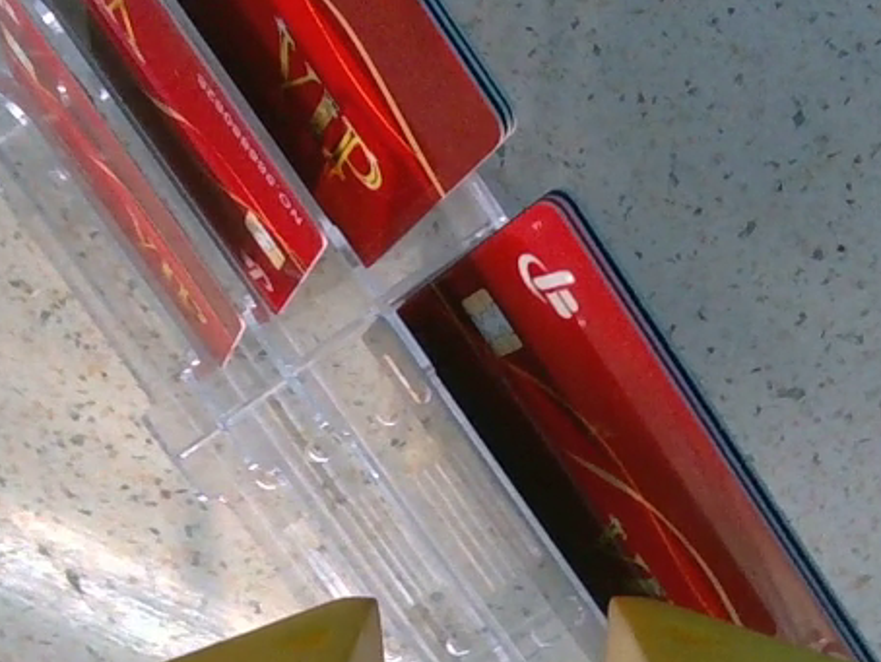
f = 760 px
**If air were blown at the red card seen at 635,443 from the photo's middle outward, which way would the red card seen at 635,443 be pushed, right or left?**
right

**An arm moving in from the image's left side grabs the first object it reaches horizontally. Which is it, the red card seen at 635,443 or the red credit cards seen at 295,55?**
the red credit cards

